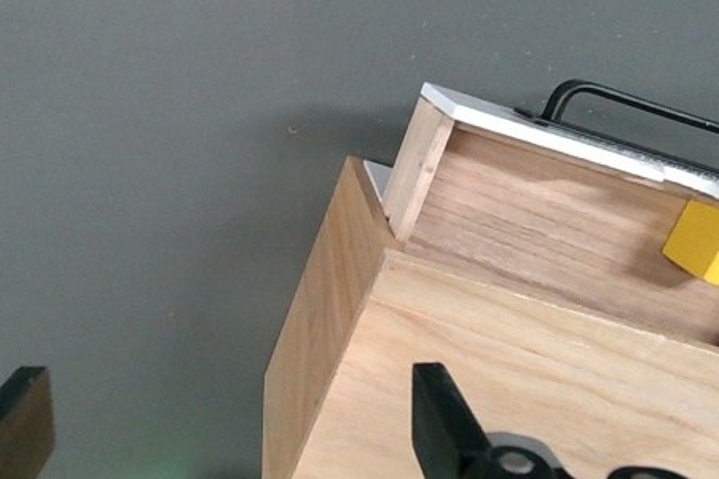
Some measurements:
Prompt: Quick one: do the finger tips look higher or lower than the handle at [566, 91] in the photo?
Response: Lower.

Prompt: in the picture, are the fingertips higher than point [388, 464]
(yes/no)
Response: Yes.

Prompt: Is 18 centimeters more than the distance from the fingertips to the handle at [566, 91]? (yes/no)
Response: No.

